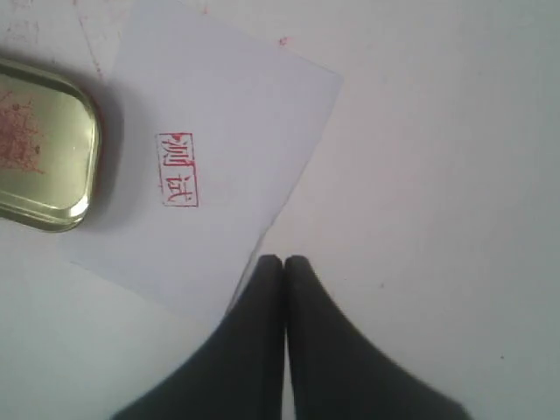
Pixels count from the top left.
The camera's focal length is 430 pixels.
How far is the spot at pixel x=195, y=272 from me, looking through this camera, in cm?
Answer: 23.8cm.
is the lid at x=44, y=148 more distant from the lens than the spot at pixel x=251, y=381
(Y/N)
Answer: Y.
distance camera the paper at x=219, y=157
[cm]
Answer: 22.2cm.
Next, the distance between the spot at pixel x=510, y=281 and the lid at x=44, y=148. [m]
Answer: 0.249m.
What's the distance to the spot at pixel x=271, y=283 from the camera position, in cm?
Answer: 9.8cm.
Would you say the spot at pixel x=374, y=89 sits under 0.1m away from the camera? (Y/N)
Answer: N.
